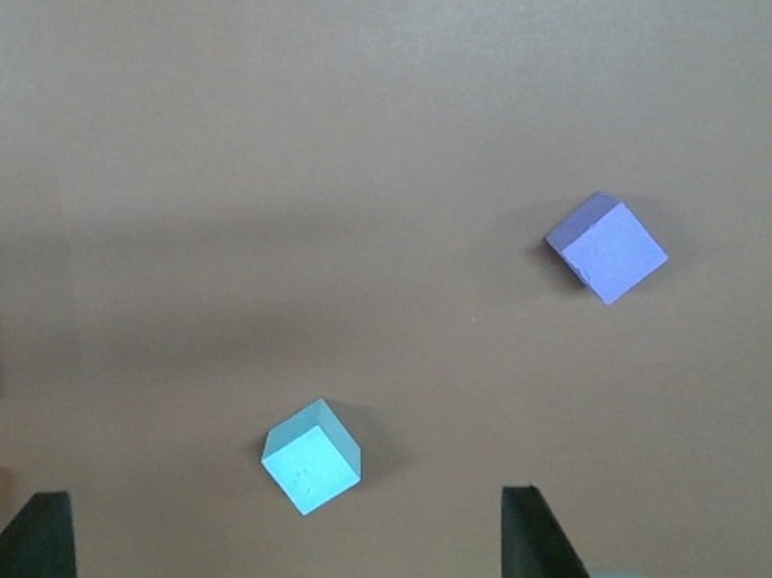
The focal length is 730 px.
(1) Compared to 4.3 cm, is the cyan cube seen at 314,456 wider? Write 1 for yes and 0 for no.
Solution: 1
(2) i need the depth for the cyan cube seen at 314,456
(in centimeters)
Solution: Estimated at 60.8 cm.
